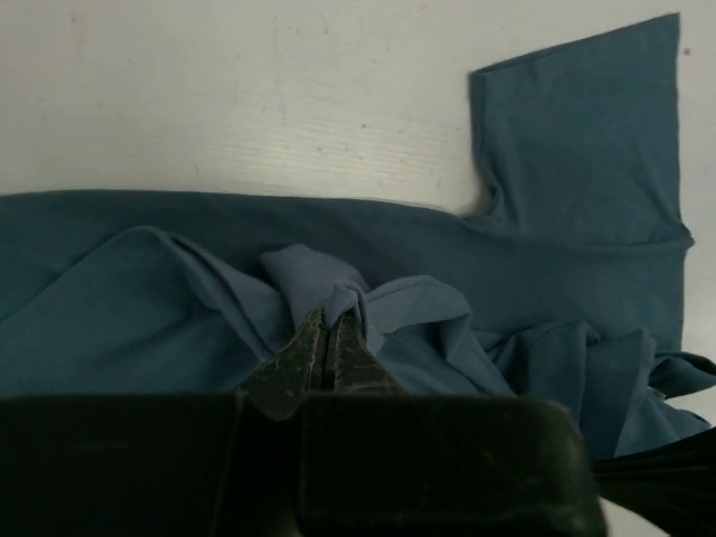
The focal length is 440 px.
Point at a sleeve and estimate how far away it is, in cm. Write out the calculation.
Pixel: (575, 120)
Opposite edges: (573, 42), (582, 242)
Span in the image = √((582 − 573)² + (242 − 42)²) = 200 px
Real span ≈ 15.6 cm
Distance = focal length × real span / span in the image = 440 × 15.6 / 200 = 34.3 cm
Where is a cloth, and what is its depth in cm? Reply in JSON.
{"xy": [548, 295], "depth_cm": 36.5}
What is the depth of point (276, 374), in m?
0.091
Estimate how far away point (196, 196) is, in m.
0.272
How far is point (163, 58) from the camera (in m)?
0.255
